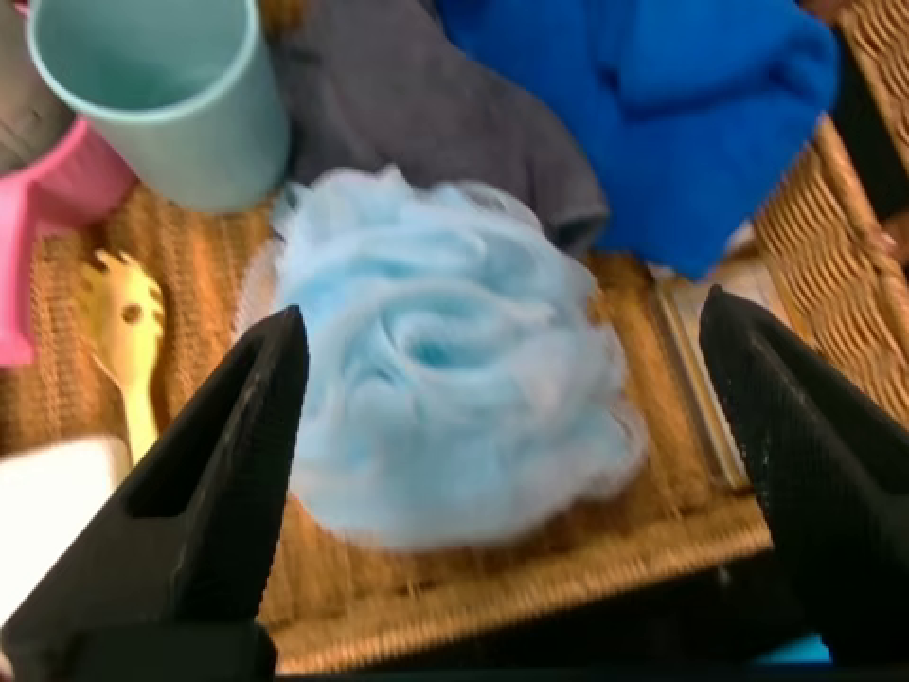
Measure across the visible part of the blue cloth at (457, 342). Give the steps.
Actual size ≈ 12.1 cm
Edge pixels: (443, 186), (476, 544)
Size in the image = √((476 − 443)² + (544 − 186)²) = 360 px
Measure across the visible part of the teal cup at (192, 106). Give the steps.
Actual size ≈ 7.9 cm
Edge pixels: (72, 106), (283, 106)
Size in the image = 283 − 72 = 211 px
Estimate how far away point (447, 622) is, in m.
0.210
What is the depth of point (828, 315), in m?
0.279
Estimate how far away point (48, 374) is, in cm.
27.9
